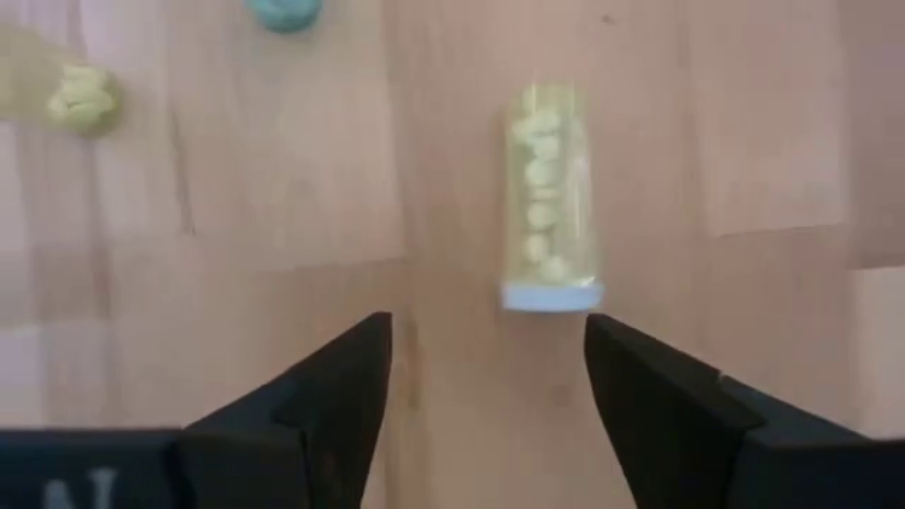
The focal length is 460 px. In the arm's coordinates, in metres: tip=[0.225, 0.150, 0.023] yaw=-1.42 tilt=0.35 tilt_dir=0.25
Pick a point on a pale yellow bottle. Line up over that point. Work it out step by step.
Pale yellow bottle: pixel (549, 198)
Spot straight below the gripper: (492, 314)
Offset right in the image ≈ 0.017 m
Offset up in the image ≈ 0.037 m
Image right, in the arm's axes = (cos(yaw), sin(yaw)) = (cos(-1.42), sin(-1.42)) = (0.150, -0.989)
Image up, in the arm's axes = (-sin(yaw), cos(yaw)) = (0.989, 0.150)
Move = offset right × image right + offset up × image up = 0.017 × (0.150, -0.989) + 0.037 × (0.989, 0.150) = (0.039, -0.011) m
New position = tip + move = (0.225, 0.150) + (0.039, -0.011) = (0.264, 0.139) m
Distance to move = √(0.039² + (-0.011)²) = 0.041 m
Lined up before moving (within 0.02 m)? 0.041 ≥ 0.02, so no
